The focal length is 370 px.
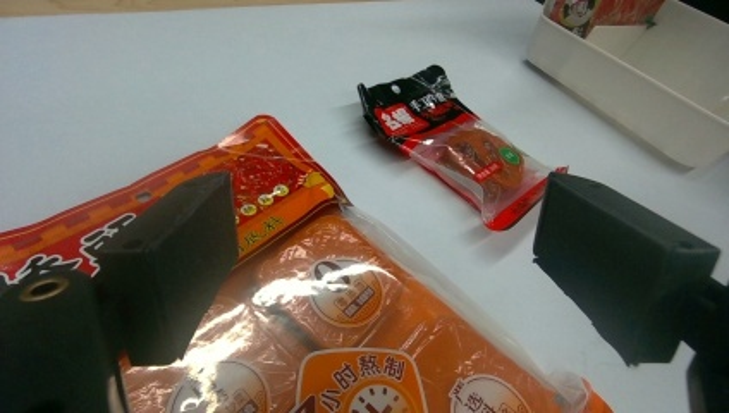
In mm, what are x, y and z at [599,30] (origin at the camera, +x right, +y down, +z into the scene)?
(253, -191, 399)

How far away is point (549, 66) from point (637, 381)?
0.327m

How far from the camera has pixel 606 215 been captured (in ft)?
0.249

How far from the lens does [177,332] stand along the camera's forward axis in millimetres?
70

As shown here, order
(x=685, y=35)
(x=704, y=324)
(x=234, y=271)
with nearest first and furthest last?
1. (x=704, y=324)
2. (x=234, y=271)
3. (x=685, y=35)

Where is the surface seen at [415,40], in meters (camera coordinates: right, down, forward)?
(0.056, -0.185, 0.414)

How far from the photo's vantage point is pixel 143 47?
0.973 feet

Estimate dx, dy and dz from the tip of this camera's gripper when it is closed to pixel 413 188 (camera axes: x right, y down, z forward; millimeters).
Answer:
(29, -8, 150)

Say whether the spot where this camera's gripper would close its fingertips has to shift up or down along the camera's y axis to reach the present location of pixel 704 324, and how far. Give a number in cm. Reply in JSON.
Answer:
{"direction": "down", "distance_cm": 2.5}

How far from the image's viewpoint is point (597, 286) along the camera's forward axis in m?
0.079

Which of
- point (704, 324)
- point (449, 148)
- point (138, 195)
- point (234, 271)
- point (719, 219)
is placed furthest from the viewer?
point (719, 219)

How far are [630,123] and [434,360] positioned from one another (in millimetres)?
338

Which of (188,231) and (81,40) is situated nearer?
(188,231)

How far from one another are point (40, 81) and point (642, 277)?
13.20 inches

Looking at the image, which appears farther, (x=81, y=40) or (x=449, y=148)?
(x=81, y=40)

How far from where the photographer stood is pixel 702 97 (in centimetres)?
40.8

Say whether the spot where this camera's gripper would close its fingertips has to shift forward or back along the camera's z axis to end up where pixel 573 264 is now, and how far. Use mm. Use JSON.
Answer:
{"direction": "back", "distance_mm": 23}

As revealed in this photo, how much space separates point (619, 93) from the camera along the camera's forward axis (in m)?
0.357

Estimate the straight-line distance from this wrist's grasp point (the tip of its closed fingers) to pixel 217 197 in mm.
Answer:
44

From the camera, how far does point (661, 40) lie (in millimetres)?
422

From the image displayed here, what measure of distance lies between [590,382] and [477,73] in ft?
1.015

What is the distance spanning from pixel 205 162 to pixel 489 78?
0.998 ft

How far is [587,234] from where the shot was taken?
3.17 inches

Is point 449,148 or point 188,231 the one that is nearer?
point 188,231

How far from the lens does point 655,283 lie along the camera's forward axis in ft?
0.219

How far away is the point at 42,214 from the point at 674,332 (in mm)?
249

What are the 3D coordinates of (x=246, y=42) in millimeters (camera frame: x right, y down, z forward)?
(-106, -149, 336)
